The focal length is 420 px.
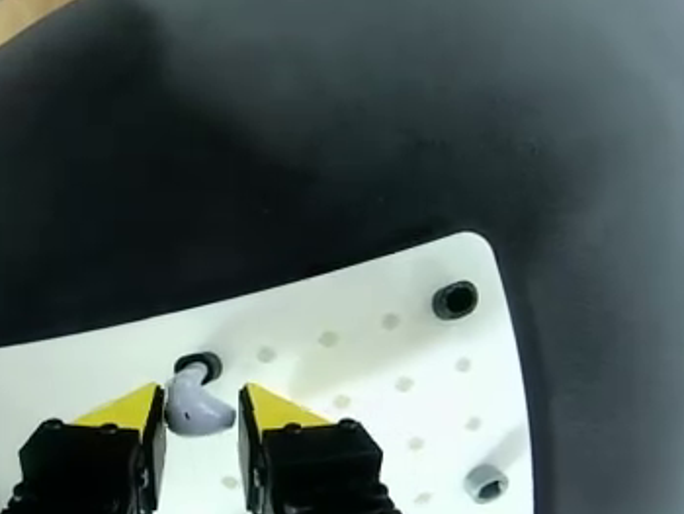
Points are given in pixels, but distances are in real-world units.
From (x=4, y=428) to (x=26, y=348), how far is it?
0.039 meters

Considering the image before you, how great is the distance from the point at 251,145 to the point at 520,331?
0.388 feet

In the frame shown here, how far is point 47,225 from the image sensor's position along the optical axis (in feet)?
0.455

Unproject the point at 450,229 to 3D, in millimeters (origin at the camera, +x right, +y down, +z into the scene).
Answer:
(38, -9, 142)

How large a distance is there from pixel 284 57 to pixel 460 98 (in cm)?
7.2

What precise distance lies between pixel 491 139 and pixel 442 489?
0.403ft

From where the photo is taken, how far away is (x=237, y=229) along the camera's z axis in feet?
0.460

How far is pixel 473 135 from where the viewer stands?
0.487 feet

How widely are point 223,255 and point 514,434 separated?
119 mm

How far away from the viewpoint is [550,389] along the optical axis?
132 mm

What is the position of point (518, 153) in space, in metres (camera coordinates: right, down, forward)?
(0.071, -0.038, 0.148)

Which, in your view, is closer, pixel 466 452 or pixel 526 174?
pixel 466 452

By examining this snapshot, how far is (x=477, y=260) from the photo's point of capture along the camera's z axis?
133mm

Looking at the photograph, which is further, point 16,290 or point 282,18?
point 282,18

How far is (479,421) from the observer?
123 mm

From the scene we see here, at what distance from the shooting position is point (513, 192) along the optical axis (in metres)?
0.145

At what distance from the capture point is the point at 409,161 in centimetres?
14.6

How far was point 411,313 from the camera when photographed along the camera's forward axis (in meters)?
0.129

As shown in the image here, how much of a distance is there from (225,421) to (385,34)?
0.508ft

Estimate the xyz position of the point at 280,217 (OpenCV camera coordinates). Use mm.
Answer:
(-21, -13, 141)

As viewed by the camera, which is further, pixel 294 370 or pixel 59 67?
pixel 59 67
